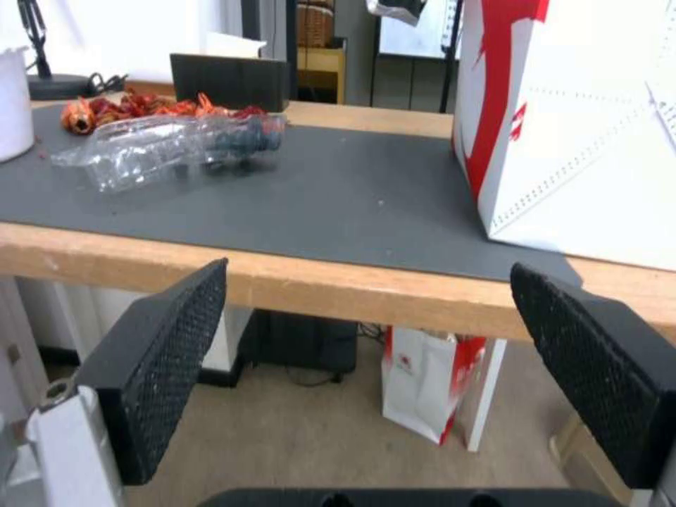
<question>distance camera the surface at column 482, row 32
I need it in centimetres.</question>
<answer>34.2 centimetres</answer>
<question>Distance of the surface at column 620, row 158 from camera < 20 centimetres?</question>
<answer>no</answer>
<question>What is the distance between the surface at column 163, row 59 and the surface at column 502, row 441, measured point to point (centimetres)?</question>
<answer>130.0 centimetres</answer>
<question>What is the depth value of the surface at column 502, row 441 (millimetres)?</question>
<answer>1121 millimetres</answer>
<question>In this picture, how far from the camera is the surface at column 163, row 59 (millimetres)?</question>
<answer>832 millimetres</answer>
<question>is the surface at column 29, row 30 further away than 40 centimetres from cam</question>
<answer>yes</answer>
